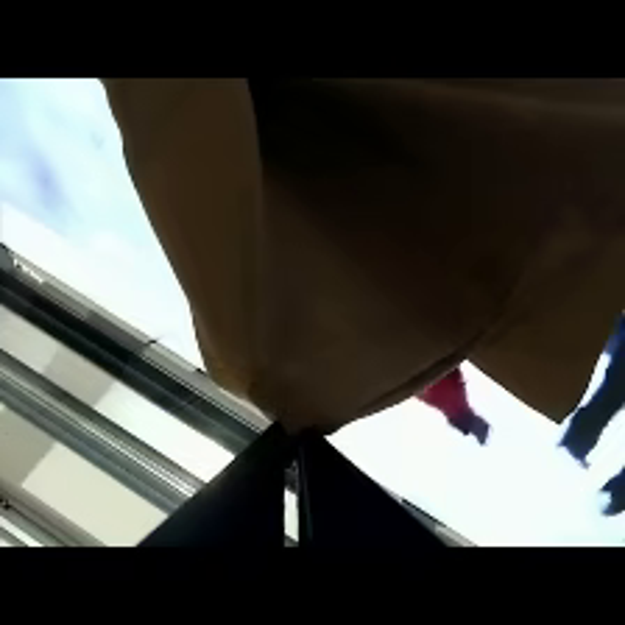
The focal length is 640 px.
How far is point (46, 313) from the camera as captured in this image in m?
0.389

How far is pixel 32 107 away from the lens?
1.173 ft

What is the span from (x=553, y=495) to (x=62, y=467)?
0.944ft

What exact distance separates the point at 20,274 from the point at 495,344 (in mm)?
275

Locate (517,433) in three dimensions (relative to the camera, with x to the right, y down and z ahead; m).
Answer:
(0.133, 0.047, 0.346)

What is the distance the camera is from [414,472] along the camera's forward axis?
36.6 cm

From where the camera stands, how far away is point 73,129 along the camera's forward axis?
355 mm

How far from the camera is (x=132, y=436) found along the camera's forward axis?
392 millimetres

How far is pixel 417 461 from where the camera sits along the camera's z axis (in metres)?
0.363

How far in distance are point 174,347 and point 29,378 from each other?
96 millimetres

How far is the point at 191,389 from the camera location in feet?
1.251

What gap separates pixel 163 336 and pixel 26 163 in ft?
0.411

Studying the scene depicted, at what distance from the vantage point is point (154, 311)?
376 mm

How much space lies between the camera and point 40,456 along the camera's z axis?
1.311 ft

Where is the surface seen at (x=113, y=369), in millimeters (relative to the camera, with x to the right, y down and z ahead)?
(-96, 14, 388)

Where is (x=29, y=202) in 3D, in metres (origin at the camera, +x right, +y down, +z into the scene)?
(-0.141, -0.084, 0.372)

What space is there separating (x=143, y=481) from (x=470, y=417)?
19.6cm

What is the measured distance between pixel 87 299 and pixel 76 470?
106 millimetres
